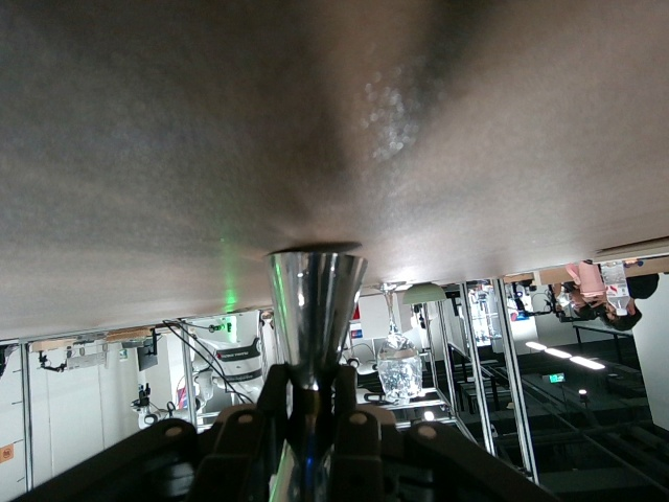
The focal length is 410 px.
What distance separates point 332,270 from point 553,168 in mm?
78

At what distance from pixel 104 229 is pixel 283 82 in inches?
2.48

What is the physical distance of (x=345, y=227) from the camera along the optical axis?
4.72 inches

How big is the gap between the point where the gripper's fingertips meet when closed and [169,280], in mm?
94

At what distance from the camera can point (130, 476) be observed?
95 millimetres

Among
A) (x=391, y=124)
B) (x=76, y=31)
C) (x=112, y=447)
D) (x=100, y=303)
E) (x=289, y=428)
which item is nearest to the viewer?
(x=76, y=31)

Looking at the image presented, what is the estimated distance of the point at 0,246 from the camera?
8.8 cm

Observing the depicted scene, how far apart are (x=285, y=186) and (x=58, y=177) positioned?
0.113 feet

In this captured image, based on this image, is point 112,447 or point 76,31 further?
point 112,447

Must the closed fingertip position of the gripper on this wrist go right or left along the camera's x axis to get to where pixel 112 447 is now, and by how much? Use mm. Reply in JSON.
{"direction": "left", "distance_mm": 49}

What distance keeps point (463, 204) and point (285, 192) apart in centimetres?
5.2

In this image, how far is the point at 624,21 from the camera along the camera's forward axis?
0.037m

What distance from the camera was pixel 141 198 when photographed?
0.069 metres

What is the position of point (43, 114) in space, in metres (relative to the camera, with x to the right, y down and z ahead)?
(-0.030, -0.014, 0.041)

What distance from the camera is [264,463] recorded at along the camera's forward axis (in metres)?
0.111

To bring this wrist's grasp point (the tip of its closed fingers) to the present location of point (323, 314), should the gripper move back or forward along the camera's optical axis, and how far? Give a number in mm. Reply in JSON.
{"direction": "back", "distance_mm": 22}

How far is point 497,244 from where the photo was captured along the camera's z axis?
23.7cm

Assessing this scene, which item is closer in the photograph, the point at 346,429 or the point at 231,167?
the point at 231,167

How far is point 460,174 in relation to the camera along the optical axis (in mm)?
78

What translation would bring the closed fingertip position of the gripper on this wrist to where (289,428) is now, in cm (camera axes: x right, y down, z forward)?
(-0.7, -0.2, -2.4)

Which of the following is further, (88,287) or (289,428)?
(88,287)

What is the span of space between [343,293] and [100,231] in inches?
3.18

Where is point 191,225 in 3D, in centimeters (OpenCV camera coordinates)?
(-3.3, -0.7, 9.2)

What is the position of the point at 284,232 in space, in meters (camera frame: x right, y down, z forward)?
(-0.015, -0.006, 0.116)

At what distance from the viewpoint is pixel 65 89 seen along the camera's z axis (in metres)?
0.038

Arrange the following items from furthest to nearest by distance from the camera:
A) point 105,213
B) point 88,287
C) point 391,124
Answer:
point 88,287, point 105,213, point 391,124
